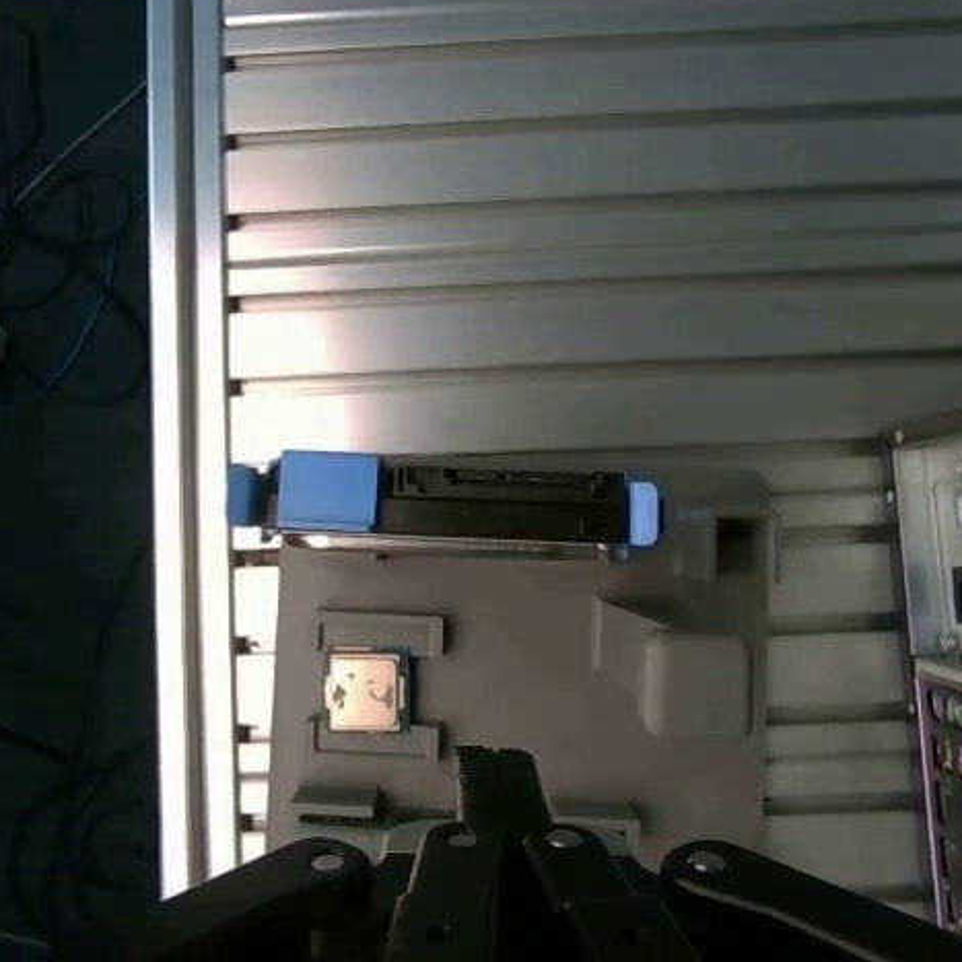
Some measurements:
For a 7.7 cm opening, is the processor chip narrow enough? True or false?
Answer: True.
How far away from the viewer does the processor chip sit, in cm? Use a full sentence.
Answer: The image puts the processor chip at a depth of 34.9 cm.
